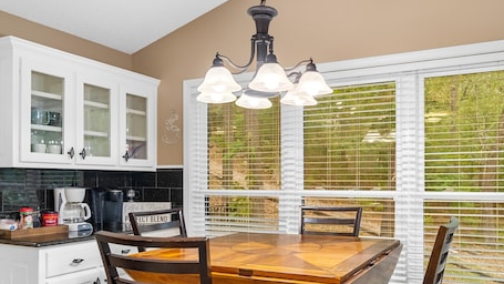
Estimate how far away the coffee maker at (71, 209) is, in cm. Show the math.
Edge pixels: (73, 186), (73, 238)
Actual size ≈ 36.4 cm
Size in pixels = 238 - 186 = 52 px
Focal length ≈ 470 px
Distance from the camera = focal length × actual size / size in pixels = 470 × 36.4 / 52 = 329.0 cm
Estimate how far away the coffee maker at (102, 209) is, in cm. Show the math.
Edge pixels: (105, 188), (105, 230)
Actual size ≈ 32.6 cm
Size in pixels = 230 - 188 = 42 px
Distance from the camera = focal length × actual size / size in pixels = 470 × 32.6 / 42 = 364.8 cm
